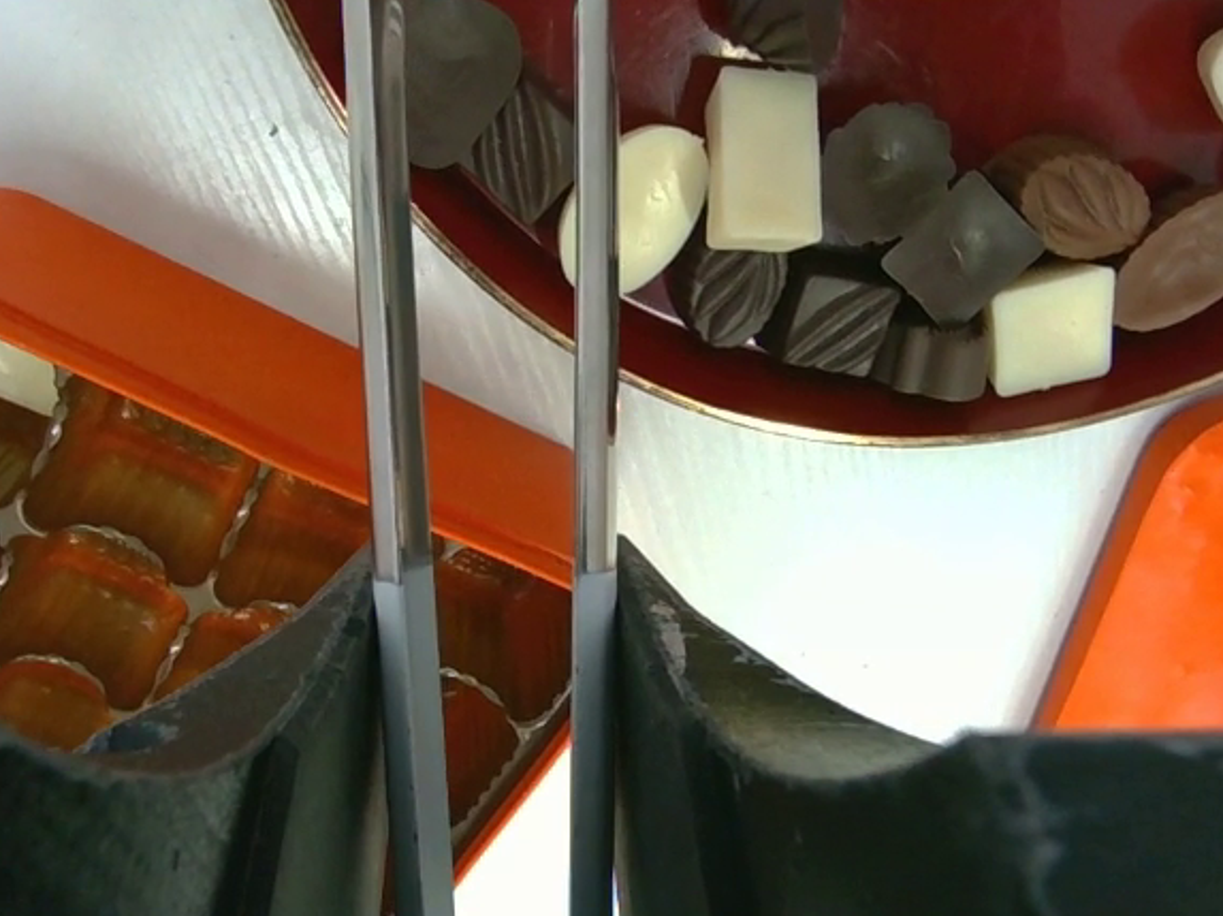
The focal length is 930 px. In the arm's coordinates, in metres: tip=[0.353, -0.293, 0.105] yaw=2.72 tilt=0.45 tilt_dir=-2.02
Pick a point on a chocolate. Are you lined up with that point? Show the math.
Chocolate: at (1204, 248)
Where the gripper would land: (497, 351)
Error right in the image ≈ 0.157 m
Error up in the image ≈ 0.030 m
Image right, in the arm's axes = (cos(yaw), sin(yaw)) = (cos(2.72), sin(2.72)) = (-0.912, 0.409)
Image up, in the arm's axes = (-sin(yaw), cos(yaw)) = (-0.409, -0.912)
Move = error right × image right + error up × image up = 0.157 × (-0.912, 0.409) + 0.030 × (-0.409, -0.912) = (-0.155, 0.037) m
Target = tip + move = (0.353, -0.293) + (-0.155, 0.037) = (0.198, -0.256) m
Length of the move = √((-0.155)² + 0.037²) = 0.159 m
Lined up (within 0.02 m)? 0.159 ≥ 0.02, so no
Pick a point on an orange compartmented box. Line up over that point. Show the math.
Orange compartmented box: at (9, 556)
Where the gripper would land: (497, 351)
Error right in the image ≈ -0.112 m
Error up in the image ≈ -0.034 m
Image right, in the arm's axes = (cos(yaw), sin(yaw)) = (cos(2.72), sin(2.72)) = (-0.912, 0.409)
Image up, in the arm's axes = (-sin(yaw), cos(yaw)) = (-0.409, -0.912)
Move = error right × image right + error up × image up = -0.112 × (-0.912, 0.409) + (-0.034) × (-0.409, -0.912) = (0.116, -0.015) m
Target = tip + move = (0.353, -0.293) + (0.116, -0.015) = (0.469, -0.308) m
Length of the move = √(0.116² + (-0.015)²) = 0.117 m
Lined up already (within 0.02 m)? 0.117 ≥ 0.02, so no
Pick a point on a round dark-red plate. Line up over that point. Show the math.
Round dark-red plate: at (1027, 22)
Where the gripper would land: (497, 351)
Error right in the image ≈ 0.114 m
Error up in the image ≈ 0.075 m
Image right, in the arm's axes = (cos(yaw), sin(yaw)) = (cos(2.72), sin(2.72)) = (-0.912, 0.409)
Image up, in the arm's axes = (-sin(yaw), cos(yaw)) = (-0.409, -0.912)
Move = error right × image right + error up × image up = 0.114 × (-0.912, 0.409) + 0.075 × (-0.409, -0.912) = (-0.135, -0.022) m
Target = tip + move = (0.353, -0.293) + (-0.135, -0.022) = (0.218, -0.315) m
Length of the move = √((-0.135)² + (-0.022)²) = 0.137 m
Lined up already (within 0.02 m)? 0.137 ≥ 0.02, so no
